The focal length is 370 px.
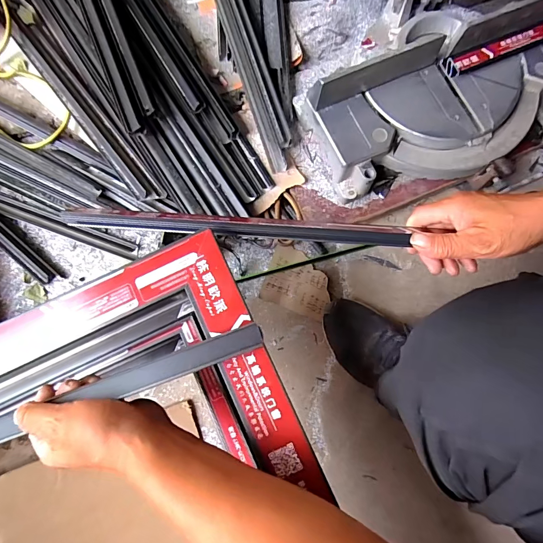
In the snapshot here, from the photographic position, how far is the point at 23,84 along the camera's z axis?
69.2cm

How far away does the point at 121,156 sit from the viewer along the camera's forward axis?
64.3 cm

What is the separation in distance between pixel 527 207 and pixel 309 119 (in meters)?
0.403

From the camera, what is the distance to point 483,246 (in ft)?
1.184

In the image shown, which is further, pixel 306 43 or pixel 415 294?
pixel 306 43

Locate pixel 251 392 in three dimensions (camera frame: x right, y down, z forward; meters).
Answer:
(-0.020, 0.119, 0.359)

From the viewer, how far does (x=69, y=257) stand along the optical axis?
0.647m

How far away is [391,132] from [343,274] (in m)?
0.251

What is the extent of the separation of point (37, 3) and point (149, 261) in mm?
693

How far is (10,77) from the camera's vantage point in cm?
69.4

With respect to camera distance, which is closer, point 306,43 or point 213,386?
point 213,386

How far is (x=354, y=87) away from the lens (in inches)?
23.64

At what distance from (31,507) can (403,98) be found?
2.803 feet

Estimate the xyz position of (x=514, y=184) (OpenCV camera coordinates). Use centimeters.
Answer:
(47.6, -17.0, 71.8)

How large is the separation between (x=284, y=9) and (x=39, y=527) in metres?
0.981

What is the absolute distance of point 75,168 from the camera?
0.649 meters

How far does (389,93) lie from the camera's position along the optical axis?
0.620 meters

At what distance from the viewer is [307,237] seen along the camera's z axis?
1.353 ft

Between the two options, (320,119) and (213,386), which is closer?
(213,386)

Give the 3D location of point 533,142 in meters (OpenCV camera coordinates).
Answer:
(0.491, -0.242, 0.687)

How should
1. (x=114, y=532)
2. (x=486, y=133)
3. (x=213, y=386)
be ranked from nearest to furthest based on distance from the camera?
(x=213, y=386)
(x=114, y=532)
(x=486, y=133)

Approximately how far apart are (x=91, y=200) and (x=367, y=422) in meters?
0.608

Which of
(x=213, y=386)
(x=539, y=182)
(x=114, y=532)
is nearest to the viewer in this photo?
(x=213, y=386)
